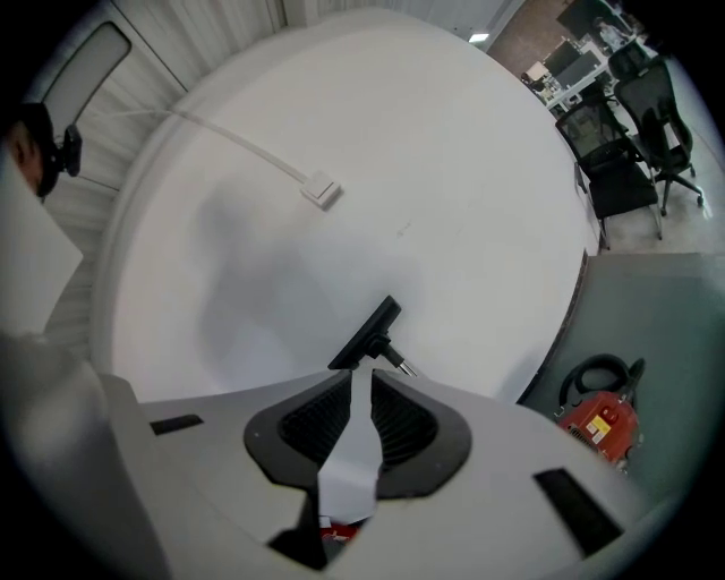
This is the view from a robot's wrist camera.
I want to know how far the surface at x=374, y=190 is from the camera. Use cm.
48.6 cm
I want to know how far the surface at x=216, y=284 is from the camera. Use cm.
46.8 cm
I want to know how far the surface at x=223, y=205 is from the camera. Use cm.
44.9 cm
I want to know how far the surface at x=287, y=245 is from the camera. Use cm.
47.9 cm
I want to know how far the surface at x=482, y=256 is from the camera. Use cm.
53.0 cm
I want to know how far the surface at x=431, y=228 is from the camera. Use cm.
50.9 cm
Tell me the distance from the camera to the surface at x=471, y=245. Use cm.
52.4 cm
